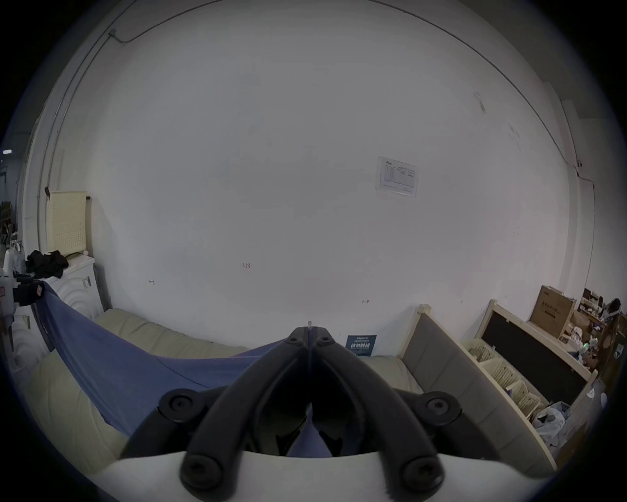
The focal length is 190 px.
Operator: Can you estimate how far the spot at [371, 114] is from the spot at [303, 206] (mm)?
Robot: Just about 588 millimetres.
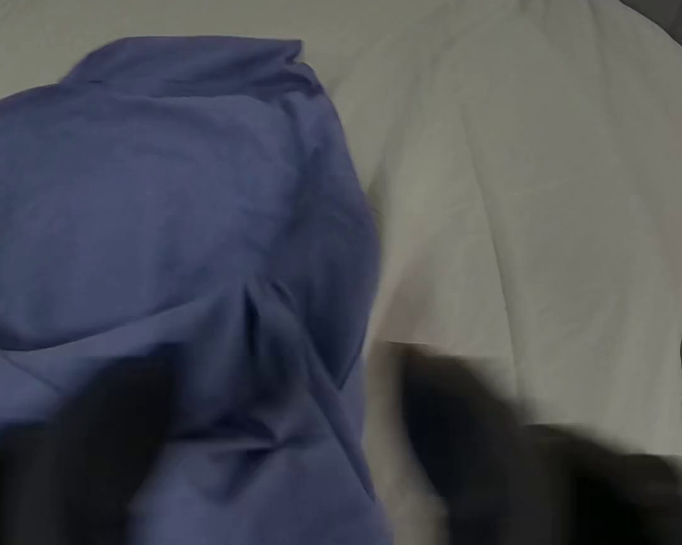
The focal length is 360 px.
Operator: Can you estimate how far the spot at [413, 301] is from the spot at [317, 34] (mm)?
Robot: Just about 259 millimetres.
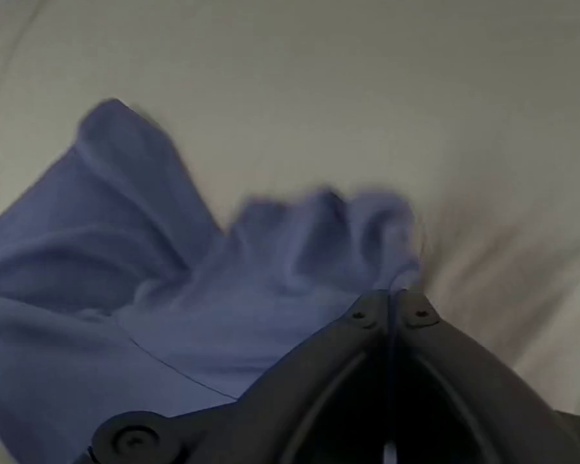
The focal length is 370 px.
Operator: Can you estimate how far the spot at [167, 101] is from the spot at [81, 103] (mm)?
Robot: Just about 140 millimetres.
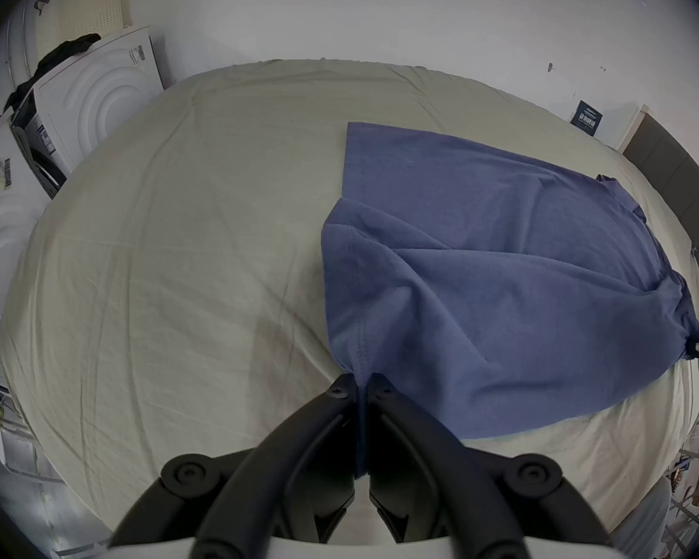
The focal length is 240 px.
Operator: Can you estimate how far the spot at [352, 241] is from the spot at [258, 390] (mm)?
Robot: Just about 126 millimetres.
